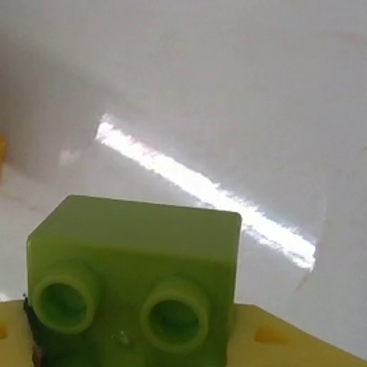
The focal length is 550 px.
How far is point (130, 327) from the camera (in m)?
0.081
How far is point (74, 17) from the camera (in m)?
0.247
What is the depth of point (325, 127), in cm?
22.8
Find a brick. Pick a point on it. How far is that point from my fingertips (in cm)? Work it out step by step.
Where the fingertips would meet: at (130, 335), depth ≈ 9.4 cm
Brick: at (133, 252), depth ≈ 7.9 cm
Ahead = object depth - fingertip depth = 7.9 - 9.4 = -1.5 cm
Right of the fingertips ≈ 0.0 cm
Down from the fingertips ≈ -1.8 cm
Straight-line distance = √(ahead² + right² + down²) = √((-1.5)² + 0.0² + (-1.8)²) = 2.3 cm
